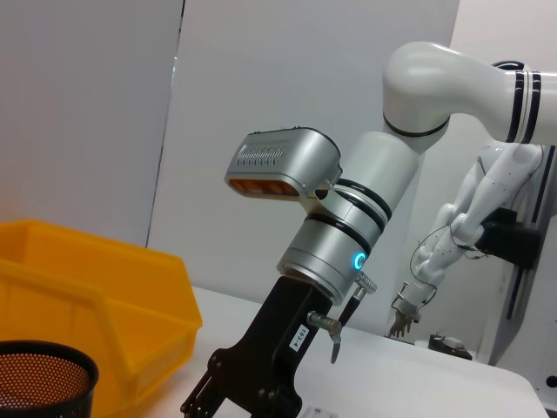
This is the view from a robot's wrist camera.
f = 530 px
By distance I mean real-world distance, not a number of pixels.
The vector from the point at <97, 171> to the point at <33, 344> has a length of 0.39 metres.
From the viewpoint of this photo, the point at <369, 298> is 0.81 metres away.
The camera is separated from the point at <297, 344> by 0.41 metres.
